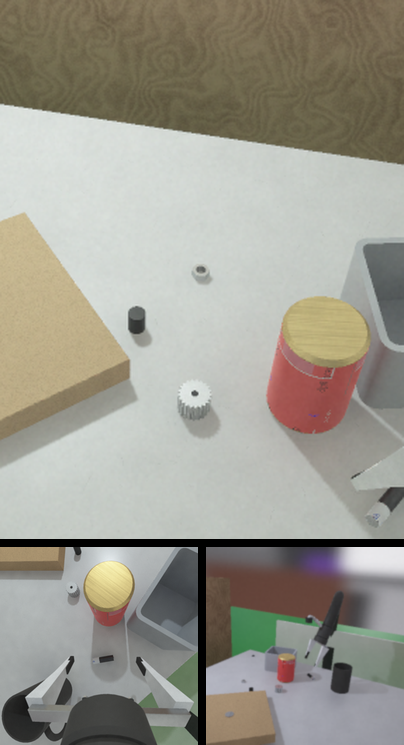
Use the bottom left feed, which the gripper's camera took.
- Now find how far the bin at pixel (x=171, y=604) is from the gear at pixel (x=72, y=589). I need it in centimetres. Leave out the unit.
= 23.2
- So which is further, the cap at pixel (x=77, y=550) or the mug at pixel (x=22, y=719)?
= cap
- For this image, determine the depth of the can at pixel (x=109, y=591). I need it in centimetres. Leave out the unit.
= 14.1
